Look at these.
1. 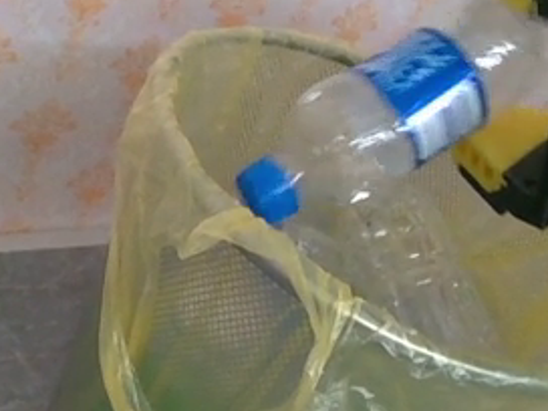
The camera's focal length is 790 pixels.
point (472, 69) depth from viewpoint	15.0 in
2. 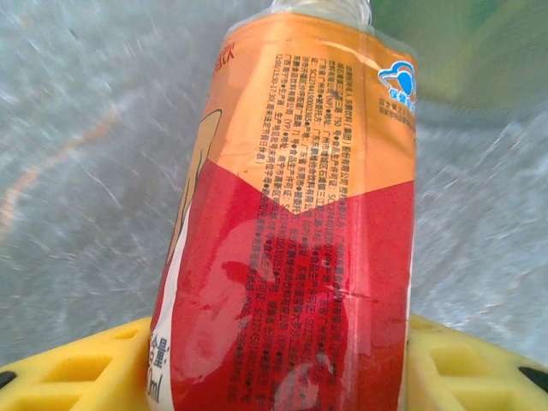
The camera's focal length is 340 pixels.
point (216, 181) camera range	2.9 in
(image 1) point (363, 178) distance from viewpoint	14.8 in
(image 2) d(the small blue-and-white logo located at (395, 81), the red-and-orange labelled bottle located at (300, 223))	1.7 in
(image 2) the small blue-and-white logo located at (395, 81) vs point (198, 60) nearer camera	the small blue-and-white logo located at (395, 81)
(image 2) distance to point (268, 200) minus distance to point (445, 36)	-2.9 in
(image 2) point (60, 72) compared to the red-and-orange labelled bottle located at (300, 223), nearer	the red-and-orange labelled bottle located at (300, 223)
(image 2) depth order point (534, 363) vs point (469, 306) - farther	point (469, 306)
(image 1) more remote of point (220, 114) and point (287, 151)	point (220, 114)
